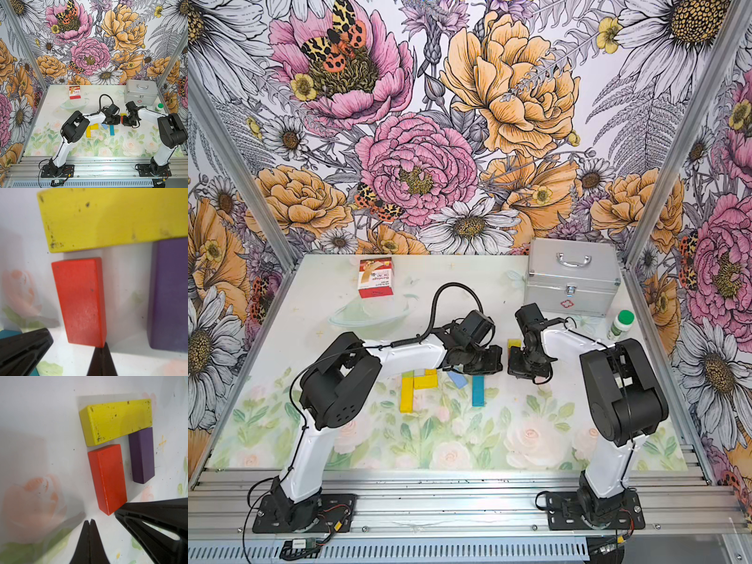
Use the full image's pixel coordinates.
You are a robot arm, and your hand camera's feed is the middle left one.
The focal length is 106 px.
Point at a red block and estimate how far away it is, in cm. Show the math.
Pixel: (80, 302)
Endpoints: (76, 259), (82, 344)
Apparent size = √((82 − 76)² + (344 − 259)²) = 85 px
Actual size ≈ 5.7 cm
Distance from the camera = focal length × actual size ÷ apparent size = 106 × 5.7 ÷ 85 = 7.1 cm
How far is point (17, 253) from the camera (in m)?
0.09
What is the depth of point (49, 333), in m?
0.10
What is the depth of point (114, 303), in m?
0.08
